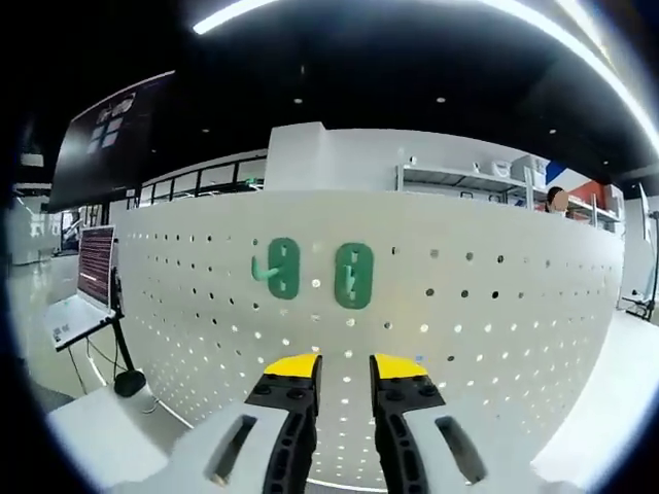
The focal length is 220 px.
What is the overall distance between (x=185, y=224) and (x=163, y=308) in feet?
0.378

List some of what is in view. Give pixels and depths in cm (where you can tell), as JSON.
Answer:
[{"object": "stand", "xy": [123, 341]}, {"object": "white pegboard mounting plate", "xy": [474, 329], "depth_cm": 12.9}]

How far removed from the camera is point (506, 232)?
120mm

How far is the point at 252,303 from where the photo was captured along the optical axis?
0.159 m

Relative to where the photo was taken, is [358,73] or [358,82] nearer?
[358,73]

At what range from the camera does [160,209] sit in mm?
179

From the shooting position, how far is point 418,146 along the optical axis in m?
2.413

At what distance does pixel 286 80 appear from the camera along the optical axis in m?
1.734

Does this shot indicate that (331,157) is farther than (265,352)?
Yes

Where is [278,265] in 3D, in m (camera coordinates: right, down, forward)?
(-0.046, 0.008, 0.151)

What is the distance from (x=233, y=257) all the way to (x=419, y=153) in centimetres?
278.8

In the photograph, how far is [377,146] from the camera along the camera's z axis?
2.509 metres

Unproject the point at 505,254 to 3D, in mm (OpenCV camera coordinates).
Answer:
(113, 1, 121)

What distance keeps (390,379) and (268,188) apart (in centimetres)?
285.1

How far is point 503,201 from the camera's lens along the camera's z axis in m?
2.251

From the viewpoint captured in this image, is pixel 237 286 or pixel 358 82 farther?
pixel 358 82

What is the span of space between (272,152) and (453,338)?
118.47 inches

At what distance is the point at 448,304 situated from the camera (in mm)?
132
